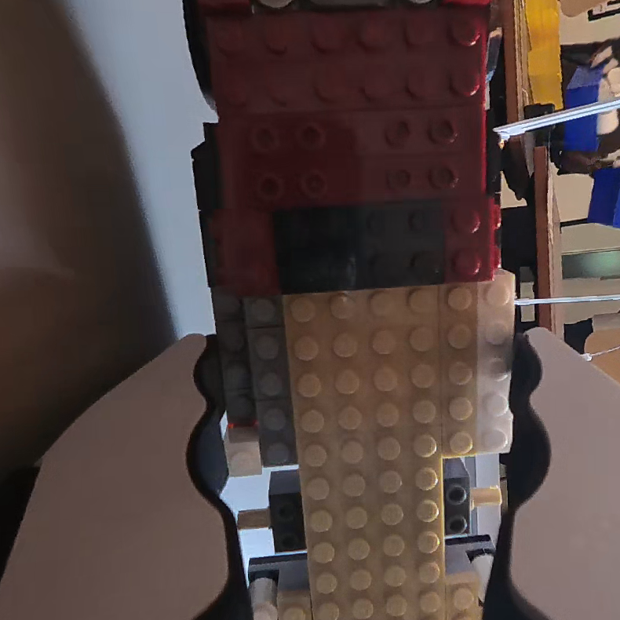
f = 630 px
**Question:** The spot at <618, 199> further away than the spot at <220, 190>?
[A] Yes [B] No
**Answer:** A

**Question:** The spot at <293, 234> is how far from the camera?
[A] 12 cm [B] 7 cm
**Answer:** A

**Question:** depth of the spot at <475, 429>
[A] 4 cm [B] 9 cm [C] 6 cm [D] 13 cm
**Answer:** D

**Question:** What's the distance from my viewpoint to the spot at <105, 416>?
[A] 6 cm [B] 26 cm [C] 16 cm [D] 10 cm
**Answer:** D

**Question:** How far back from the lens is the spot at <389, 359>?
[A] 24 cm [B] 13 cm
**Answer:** B

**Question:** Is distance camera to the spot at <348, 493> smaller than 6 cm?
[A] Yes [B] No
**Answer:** B

